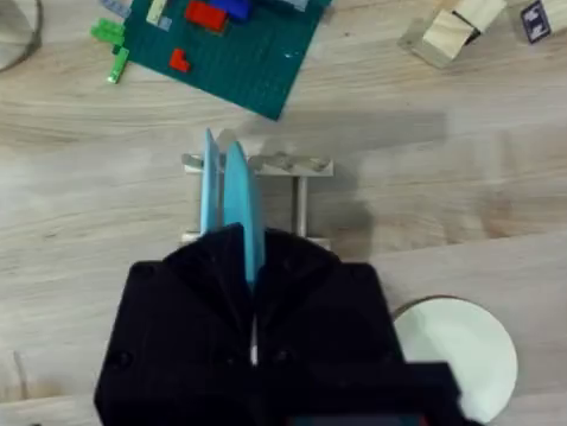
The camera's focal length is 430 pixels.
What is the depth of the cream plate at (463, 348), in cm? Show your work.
Real size: about 10.8 cm
Edges: (415, 305), (510, 394)
Size in the image = sqrt((510 - 415)^2 + (394 - 305)^2) = 130 px
Distance from the camera = focal length * real size / size in the image = 430 * 10.8 / 130 = 35.7 cm
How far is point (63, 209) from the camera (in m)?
0.395
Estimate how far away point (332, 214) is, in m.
0.379
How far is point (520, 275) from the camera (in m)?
0.370
